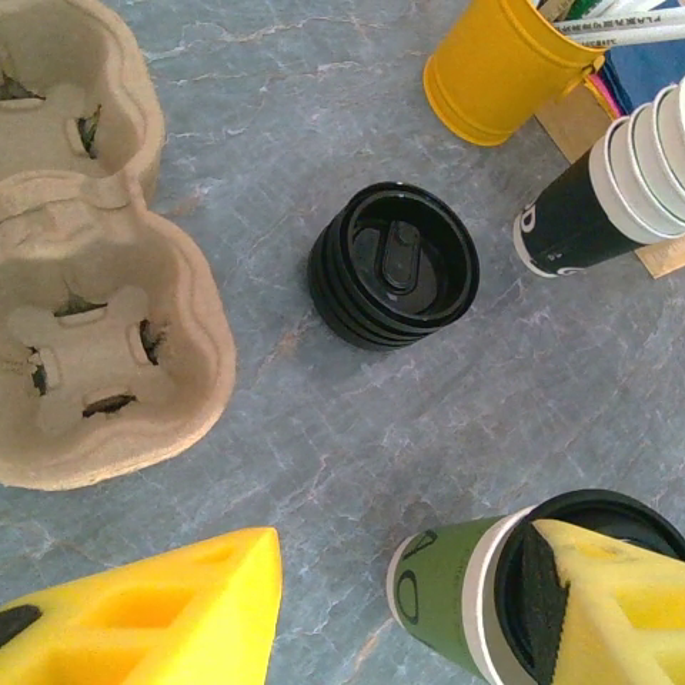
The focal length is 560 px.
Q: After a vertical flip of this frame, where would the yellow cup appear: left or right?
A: right
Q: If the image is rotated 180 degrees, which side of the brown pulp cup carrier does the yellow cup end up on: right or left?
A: left
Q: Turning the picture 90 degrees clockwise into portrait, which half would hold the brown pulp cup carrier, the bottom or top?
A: top
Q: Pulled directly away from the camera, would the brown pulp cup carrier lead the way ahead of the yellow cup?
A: no
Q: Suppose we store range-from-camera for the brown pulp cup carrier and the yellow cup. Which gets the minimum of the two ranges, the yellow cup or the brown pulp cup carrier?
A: the brown pulp cup carrier
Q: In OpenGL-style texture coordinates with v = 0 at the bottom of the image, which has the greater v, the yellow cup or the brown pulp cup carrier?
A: the yellow cup
